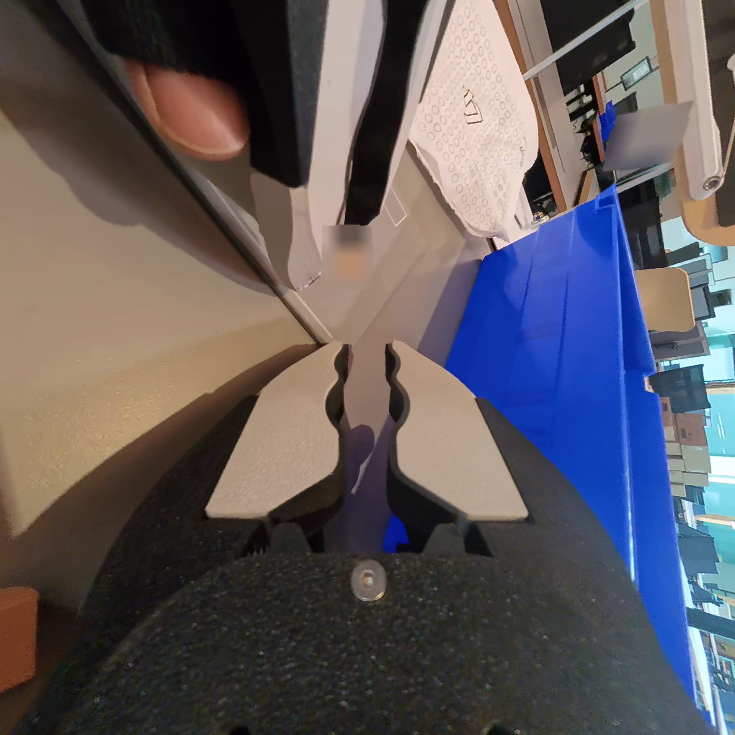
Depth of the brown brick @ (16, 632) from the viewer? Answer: 6.4cm.
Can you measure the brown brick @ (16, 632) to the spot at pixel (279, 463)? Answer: 6.2cm.
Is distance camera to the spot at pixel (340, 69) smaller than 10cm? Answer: Yes.
